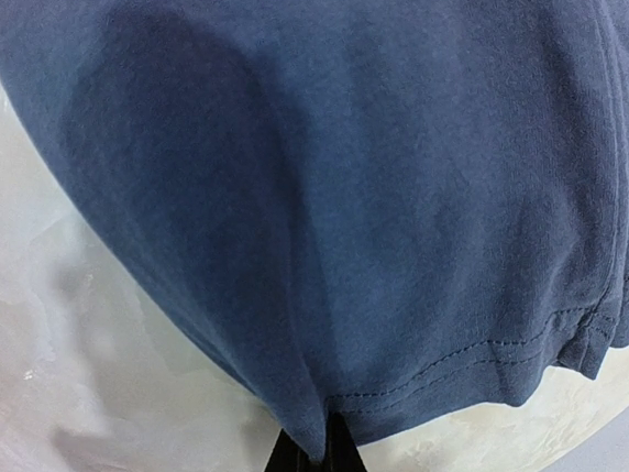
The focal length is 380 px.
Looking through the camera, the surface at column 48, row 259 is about 2.6in away.
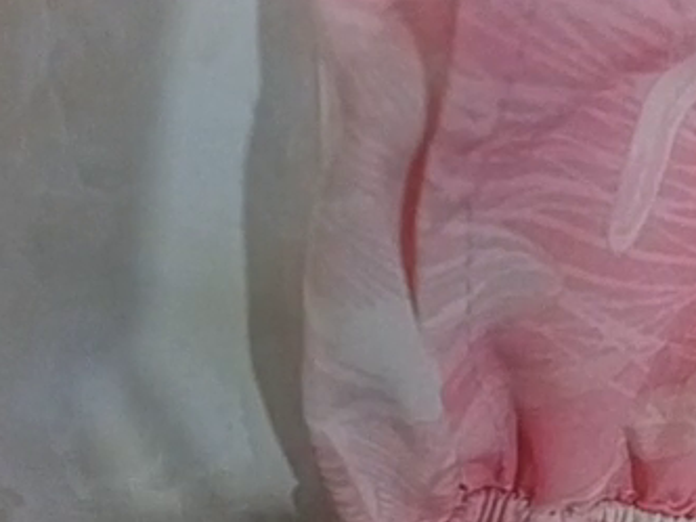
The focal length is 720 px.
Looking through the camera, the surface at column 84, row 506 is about 3.4in away.
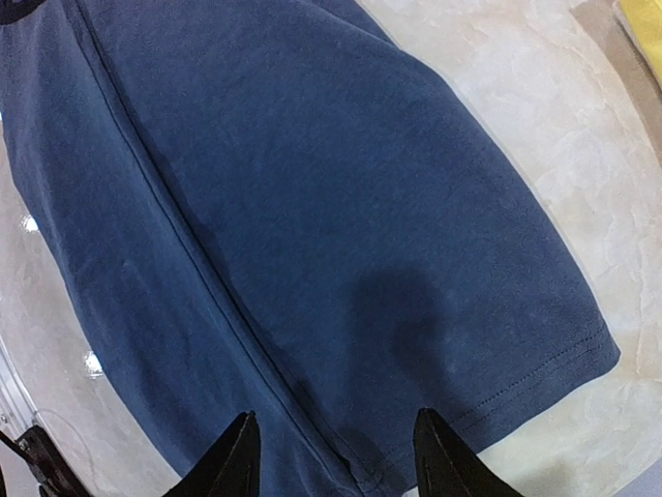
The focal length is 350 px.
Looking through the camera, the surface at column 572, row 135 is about 5.4in away.
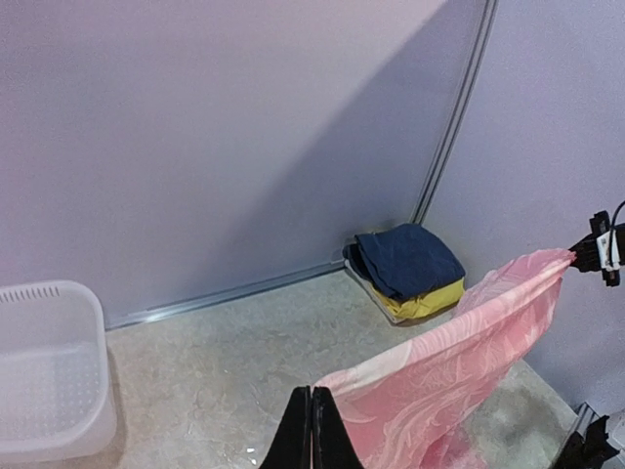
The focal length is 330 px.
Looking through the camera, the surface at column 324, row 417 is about 2.9in away.
